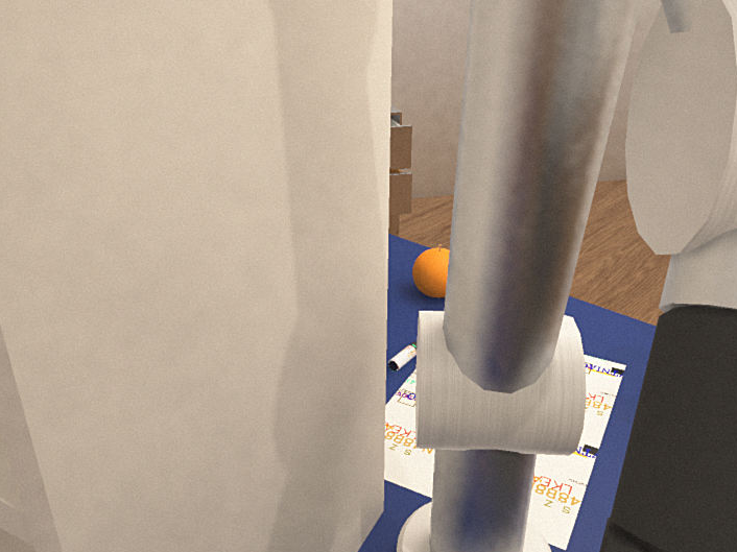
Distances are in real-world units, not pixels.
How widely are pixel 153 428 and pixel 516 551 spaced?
0.972ft

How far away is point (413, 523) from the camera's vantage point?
517mm

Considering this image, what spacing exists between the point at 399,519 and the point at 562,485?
153 millimetres

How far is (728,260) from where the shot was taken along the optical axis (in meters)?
0.193

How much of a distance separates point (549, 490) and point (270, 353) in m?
0.360

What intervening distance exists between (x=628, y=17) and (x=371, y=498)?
411mm

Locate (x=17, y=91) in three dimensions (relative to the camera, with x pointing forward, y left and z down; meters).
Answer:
(0.188, 0.102, -0.054)

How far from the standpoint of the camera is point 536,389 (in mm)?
384

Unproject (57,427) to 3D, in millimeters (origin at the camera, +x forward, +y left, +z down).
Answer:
(229, 109, 53)

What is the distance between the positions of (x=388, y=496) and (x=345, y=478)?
0.412 feet

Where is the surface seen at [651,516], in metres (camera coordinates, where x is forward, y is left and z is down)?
(0.191, -0.080, 0.068)

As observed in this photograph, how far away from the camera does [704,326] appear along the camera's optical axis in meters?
0.194

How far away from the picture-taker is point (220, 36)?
262 mm

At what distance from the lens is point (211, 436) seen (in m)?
0.315

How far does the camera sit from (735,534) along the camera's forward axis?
6.92 inches

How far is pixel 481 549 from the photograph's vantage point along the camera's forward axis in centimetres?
44.9

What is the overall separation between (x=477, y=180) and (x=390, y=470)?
1.266 feet

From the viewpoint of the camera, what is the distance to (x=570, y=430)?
15.28 inches
